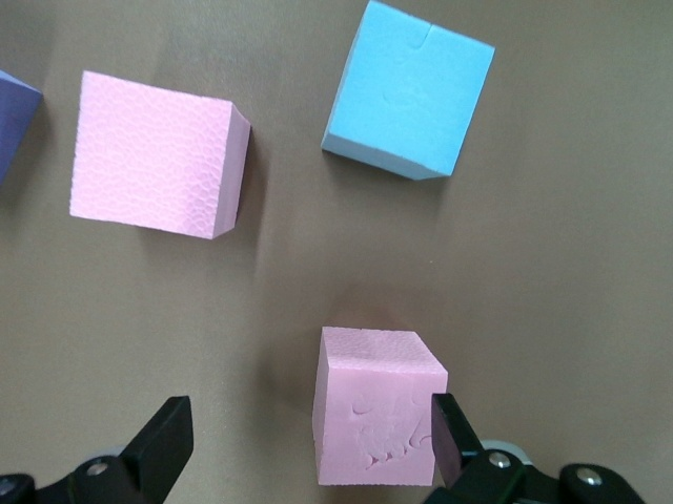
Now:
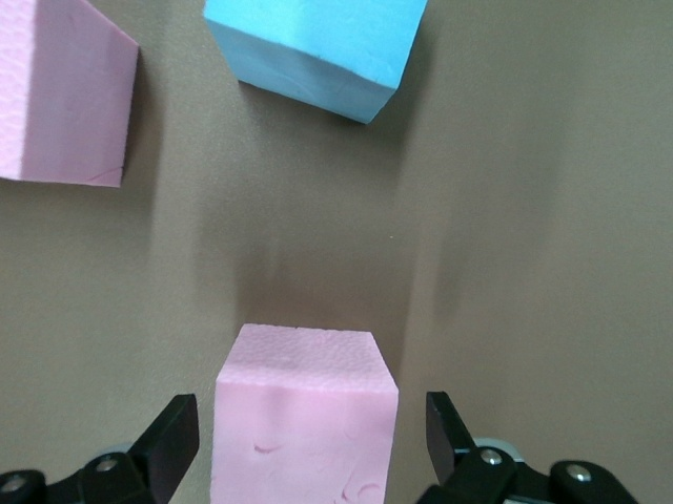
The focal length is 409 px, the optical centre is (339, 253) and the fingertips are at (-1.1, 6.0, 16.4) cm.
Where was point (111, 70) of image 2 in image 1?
[241, 149]
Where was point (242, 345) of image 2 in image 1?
[331, 343]
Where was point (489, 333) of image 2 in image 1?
[503, 332]
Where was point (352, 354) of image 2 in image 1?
[408, 348]
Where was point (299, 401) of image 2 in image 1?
[383, 380]
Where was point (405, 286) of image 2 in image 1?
[440, 297]
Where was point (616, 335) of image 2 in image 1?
[597, 333]
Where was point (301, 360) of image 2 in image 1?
[375, 353]
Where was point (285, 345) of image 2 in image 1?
[360, 342]
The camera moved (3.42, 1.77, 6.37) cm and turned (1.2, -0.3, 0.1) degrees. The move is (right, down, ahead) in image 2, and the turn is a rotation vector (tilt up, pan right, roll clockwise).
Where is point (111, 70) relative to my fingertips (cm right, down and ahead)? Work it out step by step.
Same point in image 1: (241, 149)
Lens distortion: small
Corrected for the turn = (241, 149) rotated by (-1.2, 0.3, -0.1) degrees = (244, 158)
Parallax in x = 244 - 111 = 133 px
Pixels from centre = 244 - 339 = -95 px
Depth = (focal length * move right - pixels from centre * move ahead) / parallax = (409 * 3.42 - (-95) * 6.37) / 133 = (1398.78 - (-605.15)) / 133 = 2003.93 / 133 = 15.1 cm
Right of the camera: about -8.6 cm
Down from the camera: about -6.8 cm
From the fingertips = (right, down, depth) - fingertips = (-8.6, -6.8, 15.1) - (-1.1, 6.0, 16.4) = (-7.5, -12.8, -1.3) cm
Would the fingertips close on that exact spot? no
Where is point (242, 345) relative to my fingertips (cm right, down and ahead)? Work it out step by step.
Same point in image 1: (331, 343)
Lens distortion: small
Corrected for the turn = (331, 343) rotated by (-1.2, 0.3, -0.1) degrees = (333, 352)
Parallax in x = 333 - 242 = 91 px
Pixels from centre = 333 - 339 = -6 px
Depth = (focal length * move right - pixels from centre * move ahead) / parallax = (409 * 3.42 - (-6) * 6.37) / 91 = (1398.78 - (-38.22)) / 91 = 1437 / 91 = 15.8 cm
Right of the camera = (x - centre x) * depth / focal length = (242 - 339) * 15.8 / 409 = -3.7 cm
Down from the camera = (y - centre y) * depth / focal length = (345 - 253) * 15.8 / 409 = 3.6 cm
From the fingertips = (right, down, depth) - fingertips = (-3.7, 3.6, 15.8) - (-1.1, 6.0, 16.4) = (-2.6, -2.4, -0.6) cm
Would the fingertips close on that exact spot? no
